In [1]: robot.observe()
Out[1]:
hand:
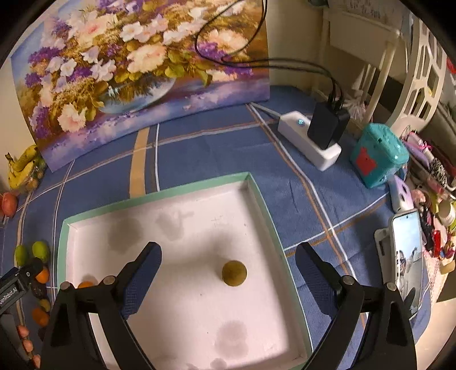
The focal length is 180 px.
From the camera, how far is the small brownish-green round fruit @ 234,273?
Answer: 153 mm.
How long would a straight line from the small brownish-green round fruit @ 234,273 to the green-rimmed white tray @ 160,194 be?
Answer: 124 mm.
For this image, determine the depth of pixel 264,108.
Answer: 325 mm.
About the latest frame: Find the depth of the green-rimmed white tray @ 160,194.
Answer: 200 mm.
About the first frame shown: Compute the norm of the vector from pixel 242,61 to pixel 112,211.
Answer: 349 mm.
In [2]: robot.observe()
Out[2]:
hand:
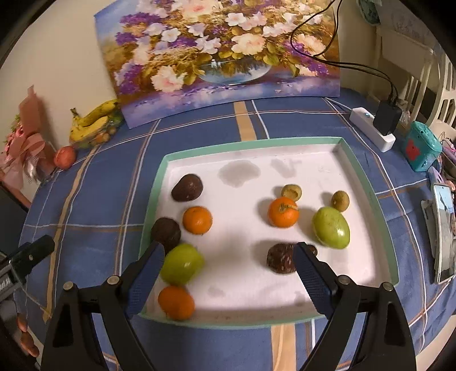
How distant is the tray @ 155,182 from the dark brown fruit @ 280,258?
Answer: 190 mm.
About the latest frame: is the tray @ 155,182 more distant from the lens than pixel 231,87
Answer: No.
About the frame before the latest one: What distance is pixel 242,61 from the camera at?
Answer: 273 mm.
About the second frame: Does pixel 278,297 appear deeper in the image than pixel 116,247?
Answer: No.
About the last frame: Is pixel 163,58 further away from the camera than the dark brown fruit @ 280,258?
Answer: Yes.
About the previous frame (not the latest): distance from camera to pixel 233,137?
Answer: 283 mm.
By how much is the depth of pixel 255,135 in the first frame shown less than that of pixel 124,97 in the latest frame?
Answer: 57 mm.
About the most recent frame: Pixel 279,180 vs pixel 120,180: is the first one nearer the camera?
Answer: Yes.
